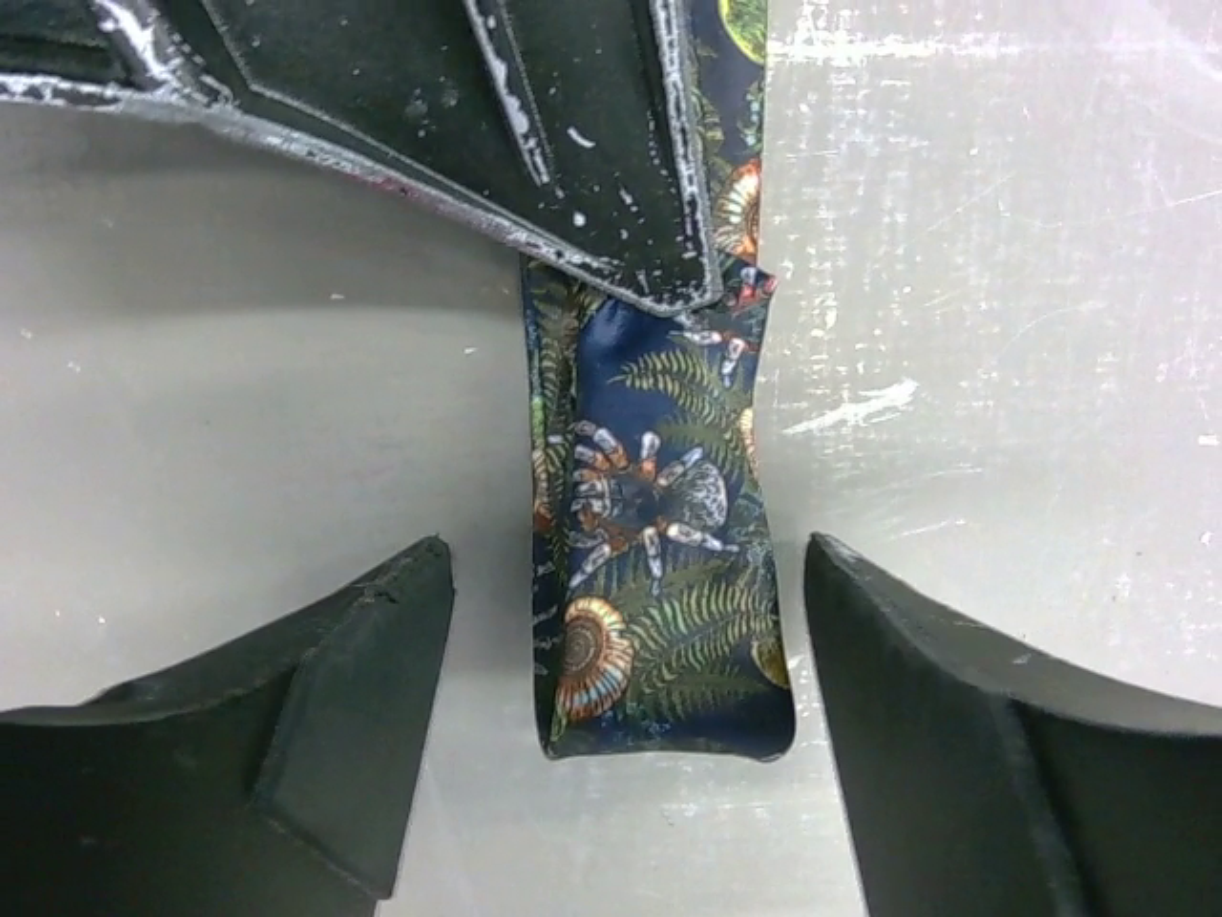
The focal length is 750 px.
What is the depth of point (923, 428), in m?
0.15
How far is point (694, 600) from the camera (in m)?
0.12
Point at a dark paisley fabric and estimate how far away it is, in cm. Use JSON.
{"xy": [659, 654], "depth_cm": 12.2}
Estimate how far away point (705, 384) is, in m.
0.13
